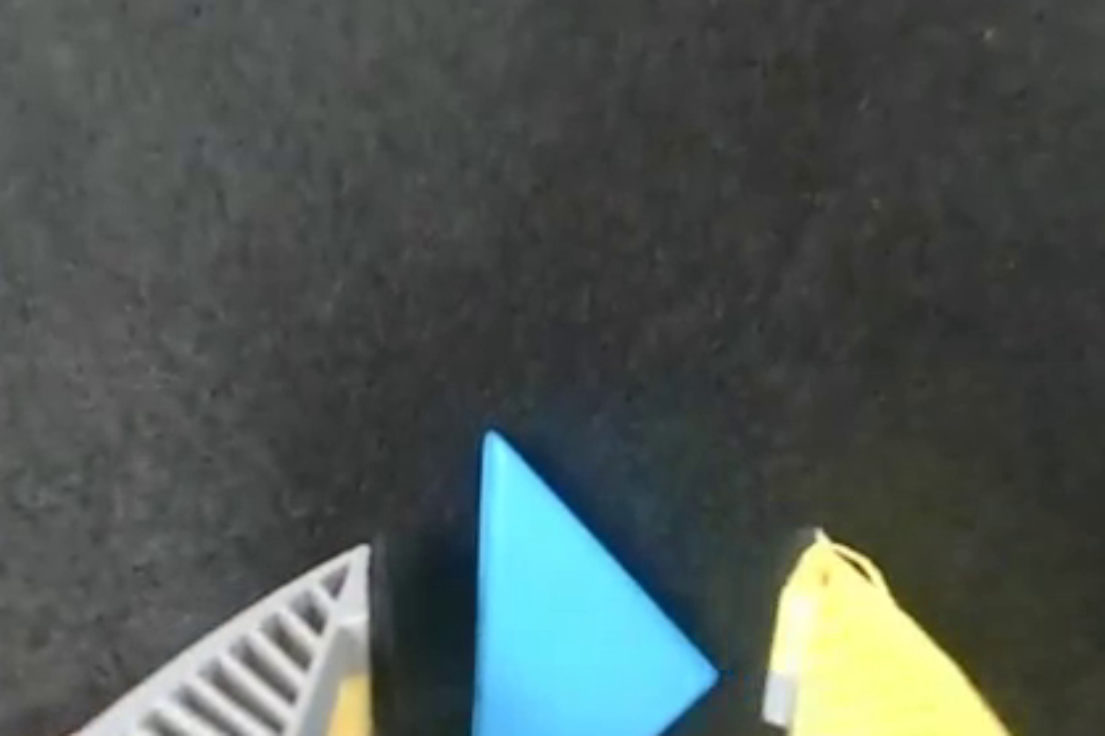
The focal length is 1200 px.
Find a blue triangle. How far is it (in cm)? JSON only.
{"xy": [584, 666], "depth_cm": 11.9}
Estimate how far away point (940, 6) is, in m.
0.12
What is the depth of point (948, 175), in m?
0.12
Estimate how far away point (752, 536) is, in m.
0.12
